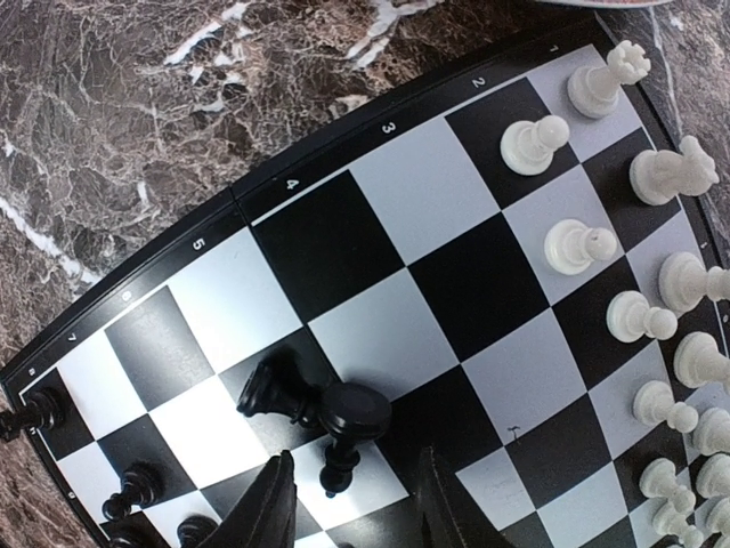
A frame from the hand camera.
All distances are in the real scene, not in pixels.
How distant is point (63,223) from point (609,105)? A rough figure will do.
20 cm.
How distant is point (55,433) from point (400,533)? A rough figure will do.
14 cm.
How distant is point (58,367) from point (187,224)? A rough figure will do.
8 cm.
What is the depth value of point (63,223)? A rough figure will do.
13 cm.
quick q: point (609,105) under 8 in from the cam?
Yes.
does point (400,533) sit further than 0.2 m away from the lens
No.
